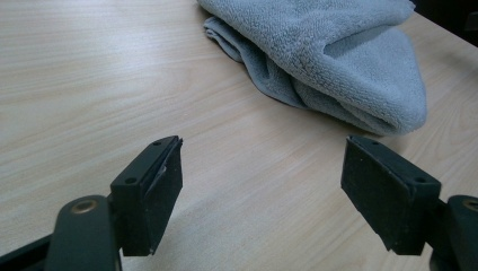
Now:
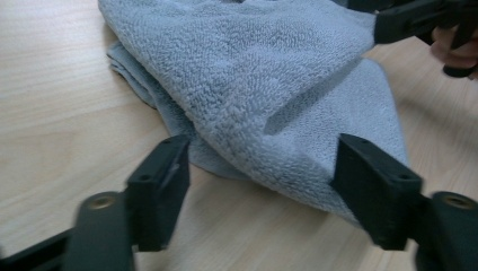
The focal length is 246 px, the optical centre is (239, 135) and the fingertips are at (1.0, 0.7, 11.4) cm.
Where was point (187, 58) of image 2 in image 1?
[270, 17]
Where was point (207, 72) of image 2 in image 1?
[285, 24]
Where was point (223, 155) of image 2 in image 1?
[295, 72]
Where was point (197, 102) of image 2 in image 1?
[278, 41]
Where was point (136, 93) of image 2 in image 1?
[225, 50]
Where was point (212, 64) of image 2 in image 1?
[287, 20]
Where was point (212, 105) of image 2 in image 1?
[288, 43]
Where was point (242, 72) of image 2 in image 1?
[307, 24]
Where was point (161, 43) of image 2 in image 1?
[252, 10]
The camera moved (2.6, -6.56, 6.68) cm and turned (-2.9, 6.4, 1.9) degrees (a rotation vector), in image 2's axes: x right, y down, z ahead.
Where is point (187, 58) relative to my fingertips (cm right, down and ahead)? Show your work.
Same point in image 1: (270, 17)
Lens distortion: small
With the camera's turn undone = (270, 17) rotated by (2.9, -6.4, -1.9) degrees = (239, 2)
Disparity in y = 2 - 58 = -56 px
Pixels from centre = 2 - 135 = -133 px
Depth = (focal length * move down - pixels from centre * move ahead) / disparity = (246 * (-6.56) - (-133) * 6.68) / (-56) = (-1613.76 - (-888.44)) / (-56) = -725.32 / (-56) = 13.0 cm
Right of the camera = (x - centre x) * depth / focal length = (187 - 239) * 13.0 / 246 = -2.7 cm
Down from the camera = (y - centre y) * depth / focal length = (58 - 135) * 13.0 / 246 = -4.1 cm
Offset = (right, down, depth) - fingertips = (-2.7, -4.1, 13.0) - (1.0, 0.7, 11.4) = (-3.7, -4.8, 1.6) cm
Would the fingertips close on that exact spot? no
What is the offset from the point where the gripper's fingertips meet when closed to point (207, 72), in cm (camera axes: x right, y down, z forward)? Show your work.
Same point in image 1: (285, 24)
Lens distortion: small
With the camera's turn undone = (285, 24) rotated by (2.9, -6.4, -1.9) degrees = (254, 9)
Disparity in y = 9 - 72 = -63 px
Pixels from centre = 9 - 135 = -126 px
Depth = (focal length * move down - pixels from centre * move ahead) / disparity = (246 * (-6.56) - (-126) * 6.68) / (-63) = (-1613.76 - (-841.68)) / (-63) = -772.08 / (-63) = 12.3 cm
Right of the camera = (x - centre x) * depth / focal length = (207 - 239) * 12.3 / 246 = -1.6 cm
Down from the camera = (y - centre y) * depth / focal length = (72 - 135) * 12.3 / 246 = -3.2 cm
Offset = (right, down, depth) - fingertips = (-1.6, -3.2, 12.3) - (1.0, 0.7, 11.4) = (-2.6, -3.9, 0.9) cm
Would the fingertips close on that exact spot? no
